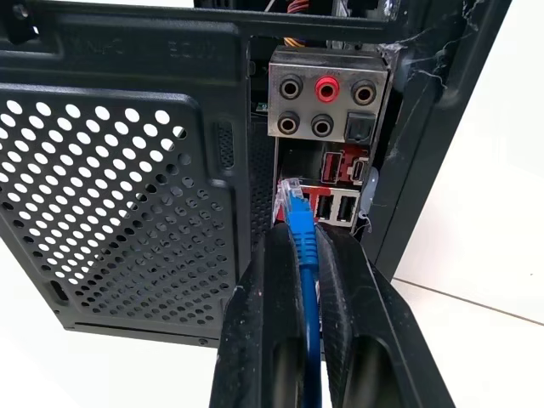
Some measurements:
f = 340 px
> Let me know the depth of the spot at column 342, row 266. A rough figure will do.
70 millimetres
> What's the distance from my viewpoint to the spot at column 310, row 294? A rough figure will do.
83 millimetres
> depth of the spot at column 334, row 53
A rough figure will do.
111 millimetres
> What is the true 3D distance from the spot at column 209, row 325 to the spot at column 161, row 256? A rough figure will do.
62 millimetres
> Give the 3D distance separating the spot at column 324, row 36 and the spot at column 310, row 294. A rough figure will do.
70 millimetres
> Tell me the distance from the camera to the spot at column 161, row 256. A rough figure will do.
162 millimetres
